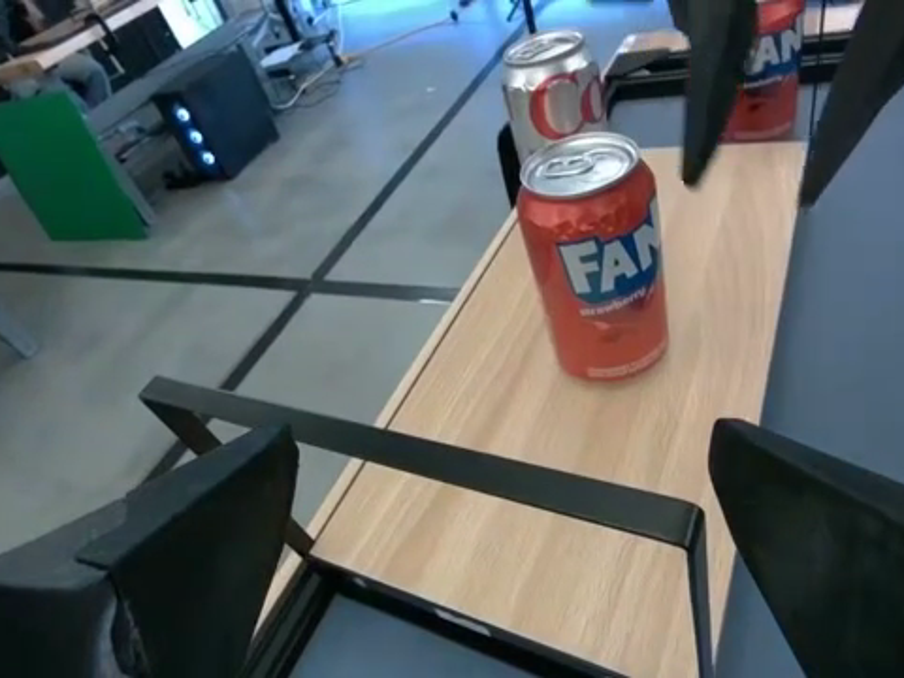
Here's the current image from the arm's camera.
the red can at x=586, y=196 grasp width - 6.2 centimeters
closer to viewer the red can at x=586, y=196 vs the silver can at x=552, y=91 - The red can
the red can at x=586, y=196 longest dimension - 13.1 centimeters
